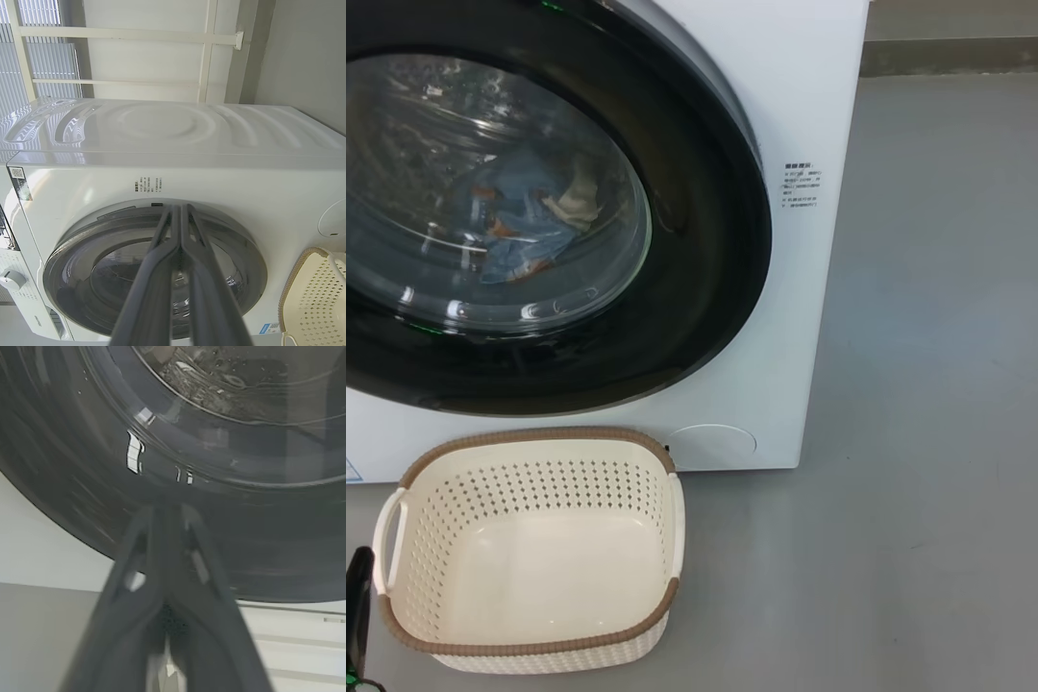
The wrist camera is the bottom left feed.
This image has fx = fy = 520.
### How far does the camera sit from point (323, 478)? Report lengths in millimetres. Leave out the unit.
391

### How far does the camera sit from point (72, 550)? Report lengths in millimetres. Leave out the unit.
497

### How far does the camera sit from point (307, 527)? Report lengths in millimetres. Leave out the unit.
396

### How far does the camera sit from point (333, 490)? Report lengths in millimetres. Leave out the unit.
390

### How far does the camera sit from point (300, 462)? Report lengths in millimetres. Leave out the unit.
393

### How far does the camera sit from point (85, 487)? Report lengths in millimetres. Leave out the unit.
400

